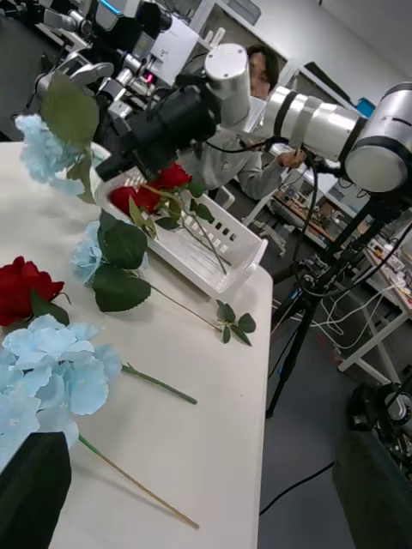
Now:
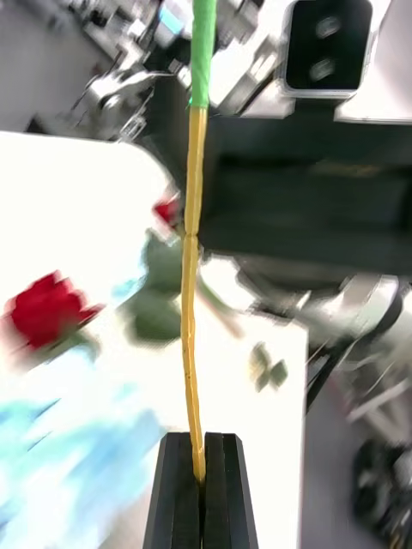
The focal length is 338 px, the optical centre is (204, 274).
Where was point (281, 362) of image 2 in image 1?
[246, 315]
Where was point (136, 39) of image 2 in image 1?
[77, 27]
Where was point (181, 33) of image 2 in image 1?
[122, 12]
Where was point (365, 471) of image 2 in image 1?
[358, 412]
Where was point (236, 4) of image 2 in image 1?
out of view
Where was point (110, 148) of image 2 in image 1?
hidden
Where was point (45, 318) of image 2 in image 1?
[17, 294]
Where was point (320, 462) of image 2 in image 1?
[316, 411]
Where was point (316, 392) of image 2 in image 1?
[298, 345]
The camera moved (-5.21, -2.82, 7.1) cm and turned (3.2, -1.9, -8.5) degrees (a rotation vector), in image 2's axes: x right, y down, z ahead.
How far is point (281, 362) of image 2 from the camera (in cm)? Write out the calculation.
Same point in image 1: (246, 315)
Lens distortion: small
With the camera's turn undone = (246, 315) rotated by (-3.2, 1.9, 8.5) degrees = (250, 341)
Parallax in x = 250 - 281 = -31 px
Pixels from centre = 250 - 204 = 46 px
Depth = (focal length * move right - pixels from centre * move ahead) / parallax = (338 * (-5.21) - 46 * 7.1) / (-31) = (-1760.98 - 326.6) / (-31) = -2087.58 / (-31) = 67.3 cm
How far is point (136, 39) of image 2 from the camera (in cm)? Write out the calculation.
Same point in image 1: (77, 27)
Lens distortion: too large to triangulate
Estimated depth ~ 198.0 cm
